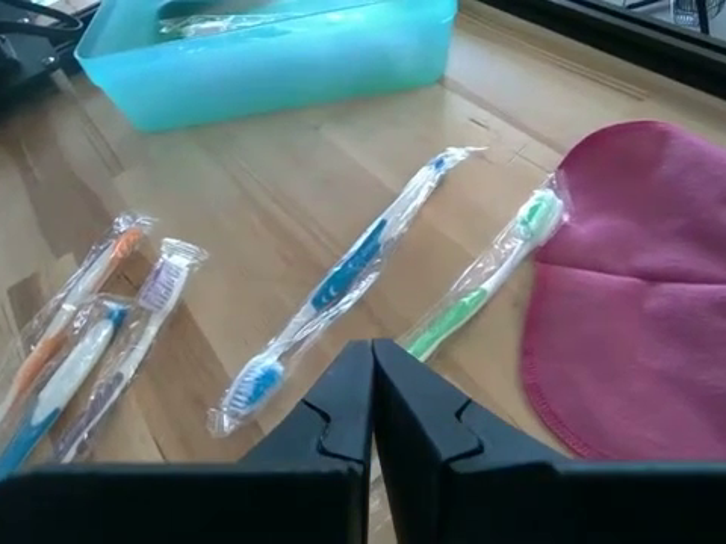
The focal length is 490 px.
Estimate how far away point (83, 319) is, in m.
0.265
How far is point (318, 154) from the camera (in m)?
0.321
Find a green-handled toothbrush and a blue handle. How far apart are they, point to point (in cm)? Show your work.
Green-handled toothbrush: pixel (537, 219), depth ≈ 24.3 cm
Blue handle: pixel (339, 281), depth ≈ 25.2 cm
Offset across the image ≈ 10.3 cm
Depth offset = 25.2 - 24.3 = 0.9 cm
Total distance = √(offset across the image² + depth offset²) = √(10.3² + 0.9²) = 10.3 cm
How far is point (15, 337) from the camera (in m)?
0.276
